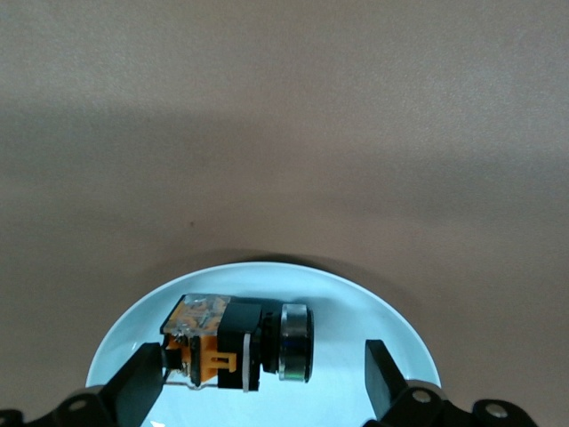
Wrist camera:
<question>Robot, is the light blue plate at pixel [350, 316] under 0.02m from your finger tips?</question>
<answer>no</answer>
